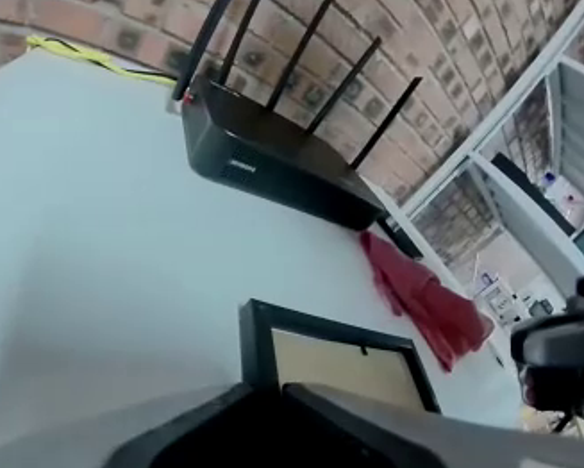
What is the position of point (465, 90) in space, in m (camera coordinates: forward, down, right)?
(0.627, -0.389, 0.466)

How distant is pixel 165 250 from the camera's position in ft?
0.45

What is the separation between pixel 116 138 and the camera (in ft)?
0.60

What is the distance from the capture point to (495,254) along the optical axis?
4.890 feet

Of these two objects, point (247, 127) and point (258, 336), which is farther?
point (247, 127)

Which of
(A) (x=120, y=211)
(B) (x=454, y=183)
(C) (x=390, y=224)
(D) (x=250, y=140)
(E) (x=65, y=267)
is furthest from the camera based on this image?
(B) (x=454, y=183)

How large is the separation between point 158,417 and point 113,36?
0.47 metres

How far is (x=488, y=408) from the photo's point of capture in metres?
0.25

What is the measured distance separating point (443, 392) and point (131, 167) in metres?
0.32

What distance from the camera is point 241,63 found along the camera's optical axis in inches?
16.31

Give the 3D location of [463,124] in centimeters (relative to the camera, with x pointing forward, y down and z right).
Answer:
(71.9, -33.1, 51.1)

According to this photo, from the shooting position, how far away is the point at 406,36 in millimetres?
475

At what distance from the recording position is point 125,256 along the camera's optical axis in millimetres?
118

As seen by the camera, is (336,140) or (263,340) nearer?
(263,340)

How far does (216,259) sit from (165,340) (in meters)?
0.06

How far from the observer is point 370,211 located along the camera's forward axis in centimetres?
33.6

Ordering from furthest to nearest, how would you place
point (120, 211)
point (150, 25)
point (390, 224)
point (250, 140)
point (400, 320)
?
point (390, 224) → point (150, 25) → point (400, 320) → point (250, 140) → point (120, 211)

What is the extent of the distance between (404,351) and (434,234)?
1148 millimetres

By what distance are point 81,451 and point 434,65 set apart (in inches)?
30.78

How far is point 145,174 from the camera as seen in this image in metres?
0.17

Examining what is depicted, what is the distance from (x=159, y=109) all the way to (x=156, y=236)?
0.20m

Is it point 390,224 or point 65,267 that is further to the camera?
point 390,224

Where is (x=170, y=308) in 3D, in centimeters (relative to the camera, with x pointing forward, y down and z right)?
(11.5, 3.4, -5.6)
